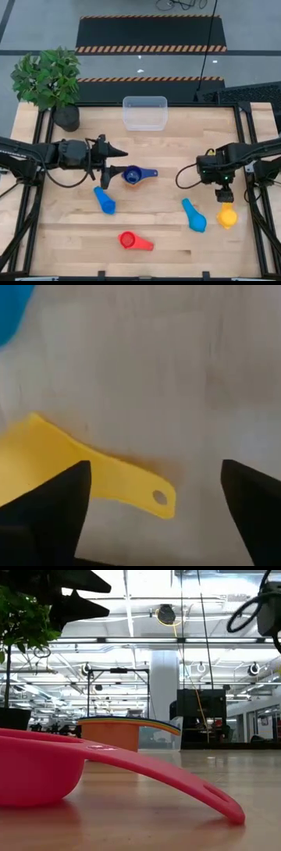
As seen by the hand camera, should the hand move up or down to line up on the yellow cup @ 5,472? Answer in JSON. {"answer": "down"}
The yellow cup @ 5,472, left of the hand or right of it? Answer in JSON. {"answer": "left"}
Estimate how much forward motion is left before the fingertips draw level with the yellow cup @ 5,472. [inches] Answer in JSON. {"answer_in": 1.2}
